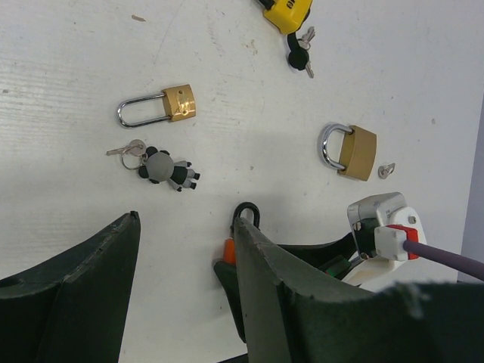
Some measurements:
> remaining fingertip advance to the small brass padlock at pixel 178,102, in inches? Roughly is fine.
Approx. 6 in.
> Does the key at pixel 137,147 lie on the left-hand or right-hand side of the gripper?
Easy: left.
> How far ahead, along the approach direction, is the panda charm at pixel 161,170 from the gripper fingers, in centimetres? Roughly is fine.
11 cm along the approach axis.
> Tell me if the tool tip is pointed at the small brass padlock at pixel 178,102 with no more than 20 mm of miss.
Nope
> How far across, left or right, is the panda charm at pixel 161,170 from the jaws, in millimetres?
About 27 mm left.
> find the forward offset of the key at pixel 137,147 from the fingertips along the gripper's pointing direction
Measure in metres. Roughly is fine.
0.13 m forward.
